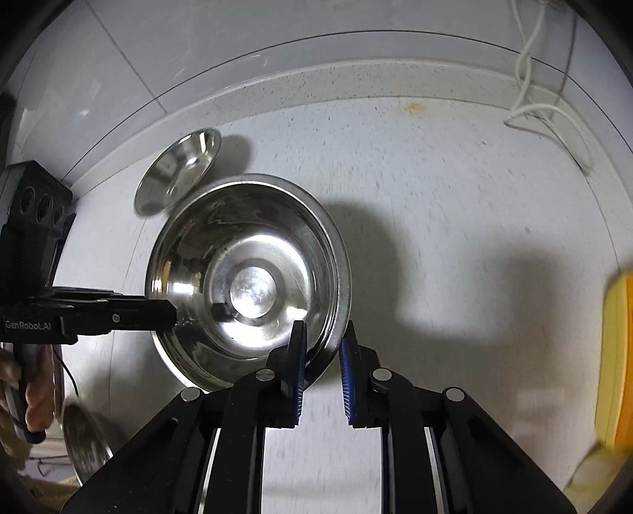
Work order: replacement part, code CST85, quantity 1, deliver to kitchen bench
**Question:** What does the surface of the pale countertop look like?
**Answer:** It is off-white with faint specks and scuff marks.

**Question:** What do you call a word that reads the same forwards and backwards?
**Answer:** A palindrome

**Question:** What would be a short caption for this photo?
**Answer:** Gripper reaching for metal bowls

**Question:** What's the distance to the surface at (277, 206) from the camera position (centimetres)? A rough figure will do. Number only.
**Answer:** 13

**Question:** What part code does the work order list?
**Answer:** CST85

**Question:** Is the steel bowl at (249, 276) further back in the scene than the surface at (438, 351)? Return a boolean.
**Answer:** True

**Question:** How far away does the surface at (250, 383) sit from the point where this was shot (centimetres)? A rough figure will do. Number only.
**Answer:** 7

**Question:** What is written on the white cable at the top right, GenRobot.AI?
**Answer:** No, that's on the black device at left

